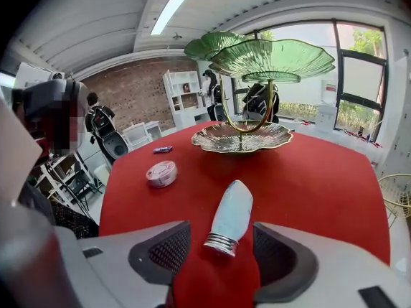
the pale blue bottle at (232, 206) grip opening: 3.8 centimetres
